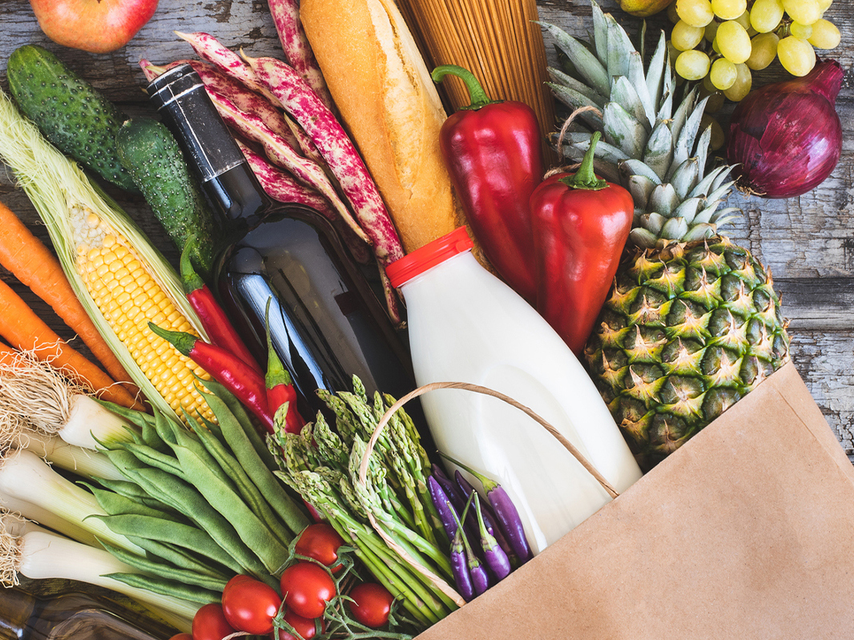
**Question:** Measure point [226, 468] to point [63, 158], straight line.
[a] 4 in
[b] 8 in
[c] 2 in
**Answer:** b

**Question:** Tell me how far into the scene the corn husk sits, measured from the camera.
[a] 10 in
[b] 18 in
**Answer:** b

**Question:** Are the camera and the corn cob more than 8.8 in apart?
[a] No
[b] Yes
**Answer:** b

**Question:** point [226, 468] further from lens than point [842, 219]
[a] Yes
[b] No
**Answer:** b

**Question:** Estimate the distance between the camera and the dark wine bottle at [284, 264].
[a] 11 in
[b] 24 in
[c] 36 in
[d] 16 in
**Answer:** d

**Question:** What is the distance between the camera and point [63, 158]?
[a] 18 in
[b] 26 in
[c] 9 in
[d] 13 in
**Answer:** a

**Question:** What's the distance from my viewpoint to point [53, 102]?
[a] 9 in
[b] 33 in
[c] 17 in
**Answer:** c

